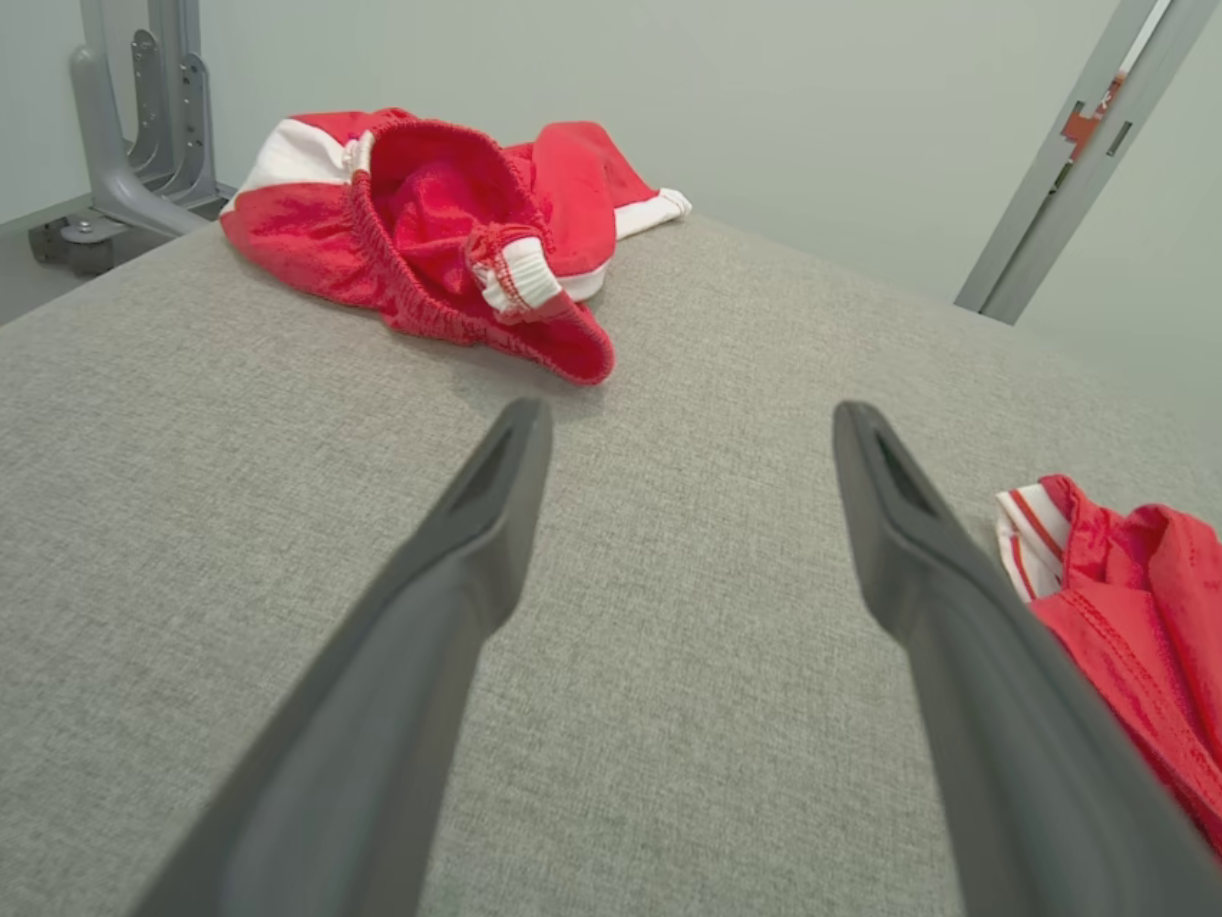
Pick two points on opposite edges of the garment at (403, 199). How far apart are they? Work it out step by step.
Actual size ≈ 16.2 cm
Edges: (258, 156), (609, 260)
Size in pixels = √((609 − 258)² + (260 − 156)²) = 366 px
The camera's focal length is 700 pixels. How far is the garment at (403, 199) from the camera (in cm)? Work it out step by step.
Distance from the camera = focal length × actual size ÷ size in pixels = 700 × 16.2 ÷ 366 = 31.0 cm
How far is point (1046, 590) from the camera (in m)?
0.263
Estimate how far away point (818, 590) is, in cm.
24.0
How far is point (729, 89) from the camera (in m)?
0.754
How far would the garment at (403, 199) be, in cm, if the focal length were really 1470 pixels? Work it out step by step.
Distance from the camera = focal length × actual size ÷ size in pixels = 1470 × 16.2 ÷ 366 = 65.1 cm
